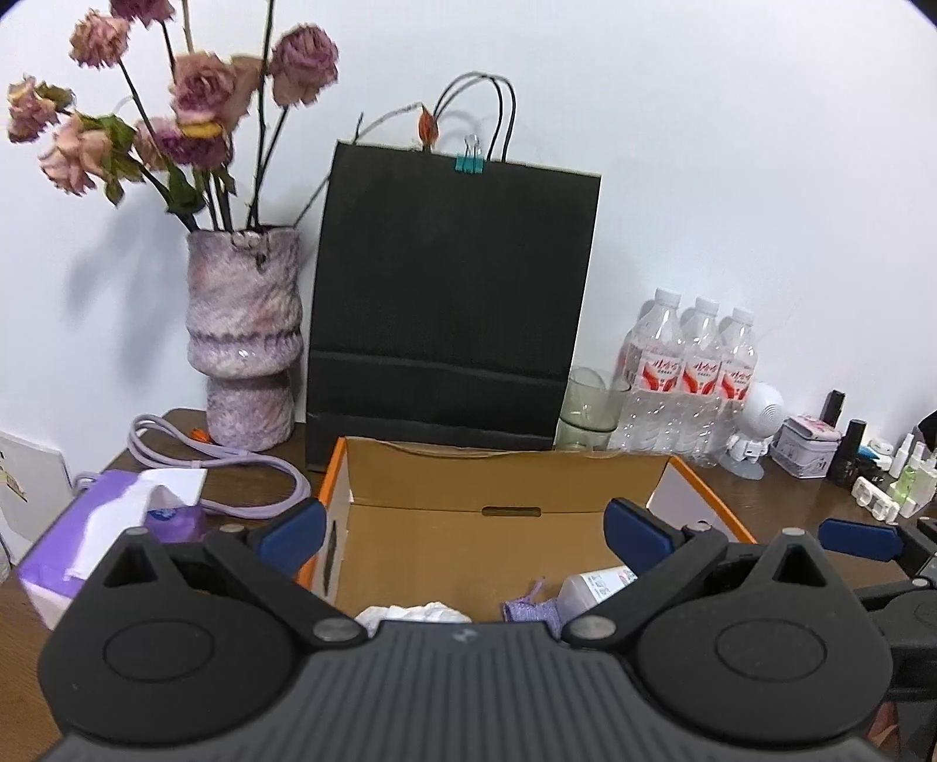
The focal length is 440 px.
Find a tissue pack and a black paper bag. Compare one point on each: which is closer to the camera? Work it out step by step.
Tissue pack: pixel (111, 527), depth ≈ 18.8 cm
Black paper bag: pixel (451, 305), depth ≈ 40.3 cm
Compare the depths: 18.8 < 40.3
Closer to the camera: tissue pack
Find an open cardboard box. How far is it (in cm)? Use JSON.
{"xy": [503, 475], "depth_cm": 40.2}
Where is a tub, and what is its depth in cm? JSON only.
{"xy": [597, 586], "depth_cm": 27.2}
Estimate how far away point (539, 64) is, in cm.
40.5
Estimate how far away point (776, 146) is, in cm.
43.5
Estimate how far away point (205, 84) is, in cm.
21.8
